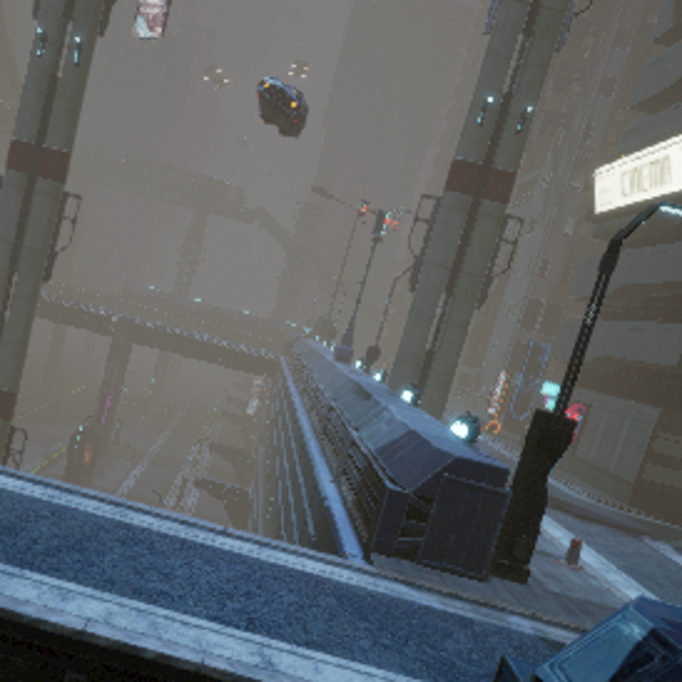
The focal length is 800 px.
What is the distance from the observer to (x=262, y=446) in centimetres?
5668

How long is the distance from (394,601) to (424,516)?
8.56 ft

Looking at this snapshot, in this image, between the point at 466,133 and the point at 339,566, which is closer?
the point at 339,566

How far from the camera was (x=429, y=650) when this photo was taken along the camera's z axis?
392 inches

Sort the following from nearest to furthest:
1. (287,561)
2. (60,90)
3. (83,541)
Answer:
(83,541) → (287,561) → (60,90)

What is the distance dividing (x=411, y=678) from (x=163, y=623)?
9.45 ft

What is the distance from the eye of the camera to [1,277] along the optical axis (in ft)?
91.7

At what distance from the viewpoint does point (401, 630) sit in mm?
10358

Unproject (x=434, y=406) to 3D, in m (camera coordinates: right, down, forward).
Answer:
(3.10, 2.54, 29.74)

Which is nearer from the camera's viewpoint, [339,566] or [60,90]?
[339,566]

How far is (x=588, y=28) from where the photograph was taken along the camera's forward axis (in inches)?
2298

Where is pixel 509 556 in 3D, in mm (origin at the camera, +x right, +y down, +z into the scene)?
(2834, 3879, 14567)

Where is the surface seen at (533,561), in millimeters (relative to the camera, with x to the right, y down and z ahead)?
(3738, 4543, 16756)

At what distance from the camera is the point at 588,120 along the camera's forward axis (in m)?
57.0

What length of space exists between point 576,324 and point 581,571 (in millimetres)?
23432

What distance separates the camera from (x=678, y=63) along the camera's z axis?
37419 millimetres

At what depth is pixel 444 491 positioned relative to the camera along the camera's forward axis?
543 inches

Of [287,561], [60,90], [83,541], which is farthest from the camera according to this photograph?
[60,90]

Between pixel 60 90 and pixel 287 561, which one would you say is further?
pixel 60 90

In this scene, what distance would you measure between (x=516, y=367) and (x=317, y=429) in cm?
3252

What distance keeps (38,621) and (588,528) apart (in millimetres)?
18151

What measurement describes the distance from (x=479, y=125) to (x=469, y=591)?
20.0 meters

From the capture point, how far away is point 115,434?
69.4 meters
